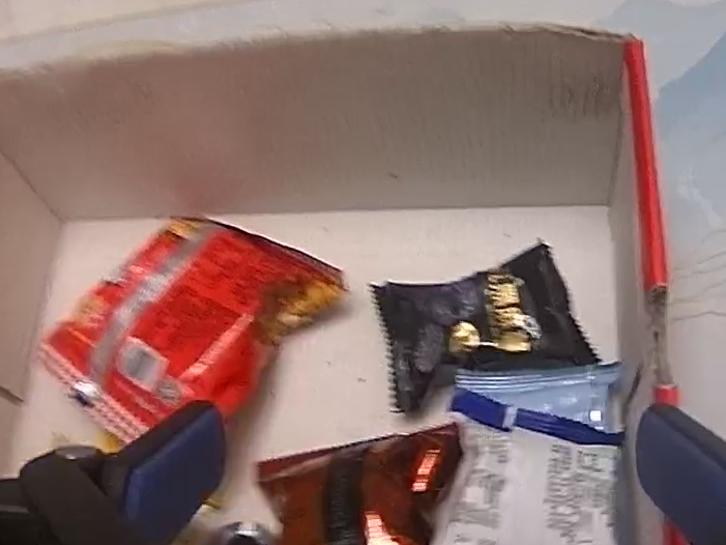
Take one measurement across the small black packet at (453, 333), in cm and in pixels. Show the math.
Actual size ≈ 7.3 cm
Edge pixels: (389, 350), (569, 303)
Size in the image = √((569 − 389)² + (350 − 303)²) = 186 px
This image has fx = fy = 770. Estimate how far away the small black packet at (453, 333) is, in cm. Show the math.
Depth = focal length × actual size ÷ size in the image = 770 × 7.3 ÷ 186 = 30.2 cm
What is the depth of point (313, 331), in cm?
32.6
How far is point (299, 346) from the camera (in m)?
0.323
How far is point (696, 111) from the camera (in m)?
0.361
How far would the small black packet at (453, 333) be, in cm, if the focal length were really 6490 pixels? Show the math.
Depth = focal length × actual size ÷ size in the image = 6490 × 7.3 ÷ 186 = 254.7 cm
